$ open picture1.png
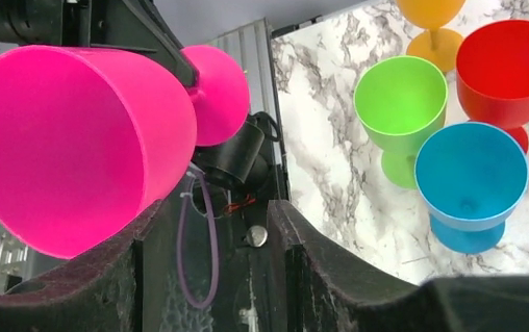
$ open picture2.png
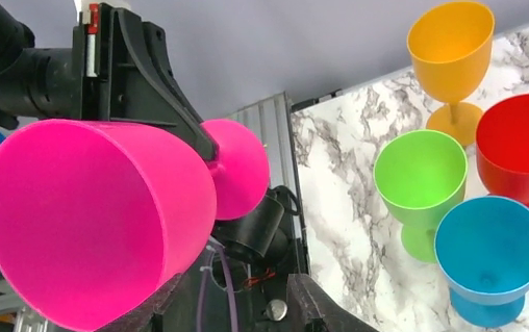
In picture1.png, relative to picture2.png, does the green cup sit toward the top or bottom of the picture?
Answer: top
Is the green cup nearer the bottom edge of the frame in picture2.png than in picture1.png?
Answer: yes
